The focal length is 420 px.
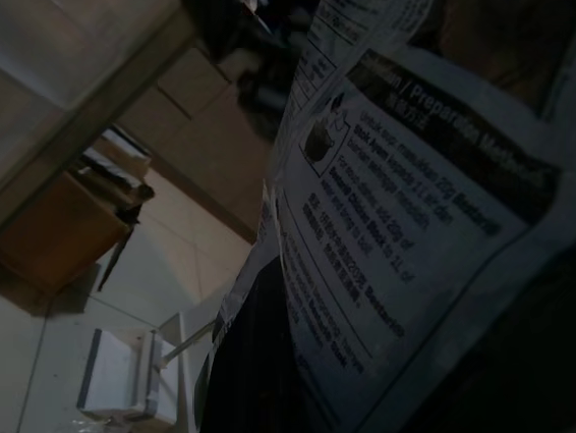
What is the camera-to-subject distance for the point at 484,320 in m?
0.066

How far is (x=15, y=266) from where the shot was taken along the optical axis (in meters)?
0.952

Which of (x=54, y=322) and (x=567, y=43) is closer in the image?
(x=567, y=43)

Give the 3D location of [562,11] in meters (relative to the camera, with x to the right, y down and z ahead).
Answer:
(0.045, -0.034, 0.068)

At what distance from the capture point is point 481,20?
0.081 meters

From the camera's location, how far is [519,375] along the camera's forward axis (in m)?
0.062

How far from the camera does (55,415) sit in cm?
87.5

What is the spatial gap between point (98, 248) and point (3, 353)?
284mm

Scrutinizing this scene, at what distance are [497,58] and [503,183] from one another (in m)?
0.025

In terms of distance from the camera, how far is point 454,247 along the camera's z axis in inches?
2.89

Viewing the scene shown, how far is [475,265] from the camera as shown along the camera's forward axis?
69 mm

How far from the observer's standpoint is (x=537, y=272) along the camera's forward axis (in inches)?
2.39

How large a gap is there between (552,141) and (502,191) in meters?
0.011

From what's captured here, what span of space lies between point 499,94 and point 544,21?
0.013m

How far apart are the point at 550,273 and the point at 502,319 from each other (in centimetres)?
1.0

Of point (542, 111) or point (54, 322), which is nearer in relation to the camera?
point (542, 111)

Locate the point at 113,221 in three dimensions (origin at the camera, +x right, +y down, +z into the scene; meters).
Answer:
(-0.401, 0.012, 0.959)

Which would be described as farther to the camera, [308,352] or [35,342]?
[35,342]

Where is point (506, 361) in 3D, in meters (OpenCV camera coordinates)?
(0.034, 0.023, 0.063)

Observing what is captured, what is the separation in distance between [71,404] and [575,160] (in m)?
1.088

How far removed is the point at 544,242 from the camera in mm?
61
